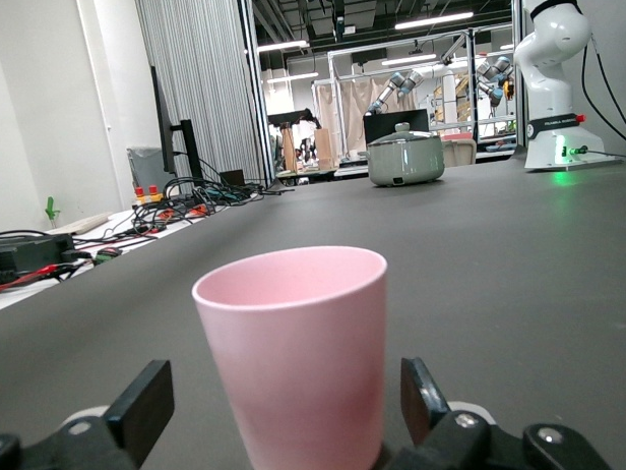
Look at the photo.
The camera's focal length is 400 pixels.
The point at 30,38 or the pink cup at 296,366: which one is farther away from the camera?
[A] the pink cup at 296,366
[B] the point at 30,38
B
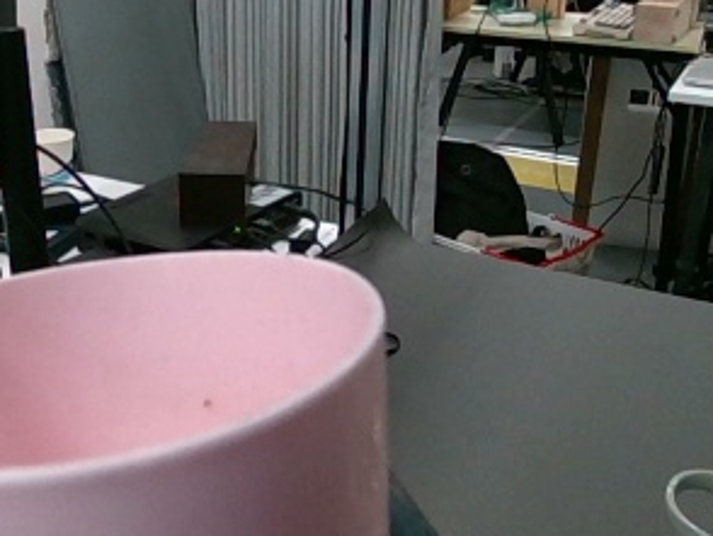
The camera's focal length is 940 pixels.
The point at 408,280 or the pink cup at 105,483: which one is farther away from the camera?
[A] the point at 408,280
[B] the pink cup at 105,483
A
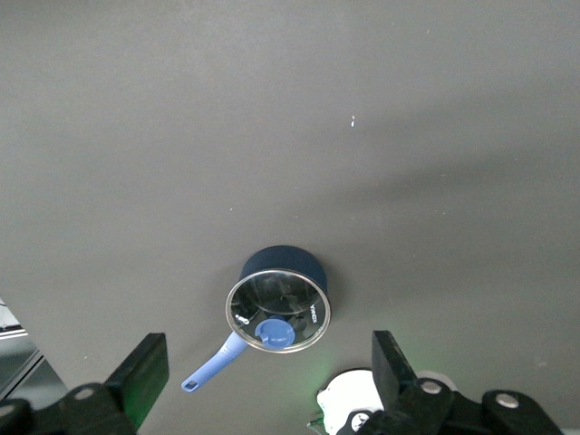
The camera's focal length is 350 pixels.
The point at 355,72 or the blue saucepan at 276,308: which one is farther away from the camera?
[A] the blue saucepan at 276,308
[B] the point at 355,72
A
